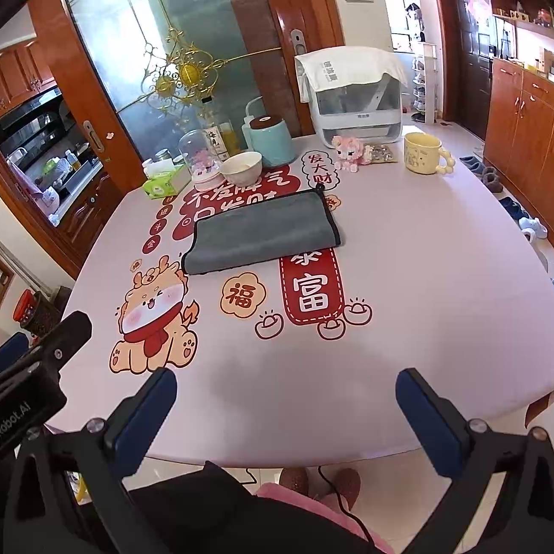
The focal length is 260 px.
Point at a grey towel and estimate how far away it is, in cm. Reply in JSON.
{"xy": [293, 223], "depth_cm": 48.2}
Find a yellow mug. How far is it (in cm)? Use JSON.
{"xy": [423, 151], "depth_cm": 46.7}
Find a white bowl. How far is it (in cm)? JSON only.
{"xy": [241, 170], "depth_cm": 62.7}
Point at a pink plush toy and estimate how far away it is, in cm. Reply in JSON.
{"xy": [352, 154], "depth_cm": 54.4}
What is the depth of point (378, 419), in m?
0.28
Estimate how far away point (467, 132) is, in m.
2.07
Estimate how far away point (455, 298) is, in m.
0.34
